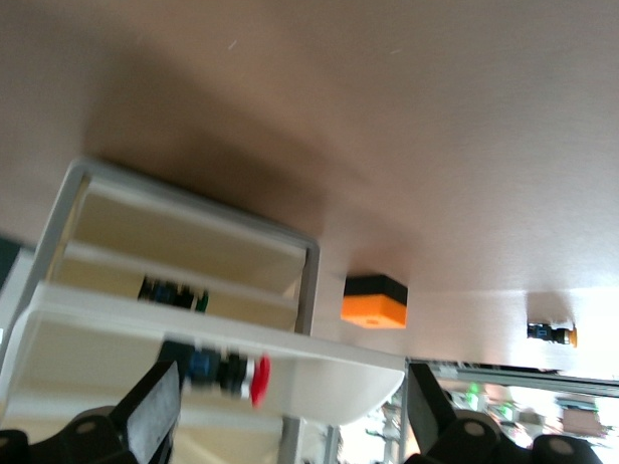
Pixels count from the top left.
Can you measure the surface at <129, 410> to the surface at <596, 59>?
Around 26.2cm
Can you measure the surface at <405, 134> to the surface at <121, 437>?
Around 24.7cm
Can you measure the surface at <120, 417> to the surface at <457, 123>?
Around 24.9cm
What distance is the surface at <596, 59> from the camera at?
Around 20.0cm
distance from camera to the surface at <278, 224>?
Around 46.9cm
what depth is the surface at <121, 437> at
Around 10.6cm
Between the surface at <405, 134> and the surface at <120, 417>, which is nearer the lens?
The surface at <120, 417>
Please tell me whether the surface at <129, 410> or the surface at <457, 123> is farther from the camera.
The surface at <457, 123>
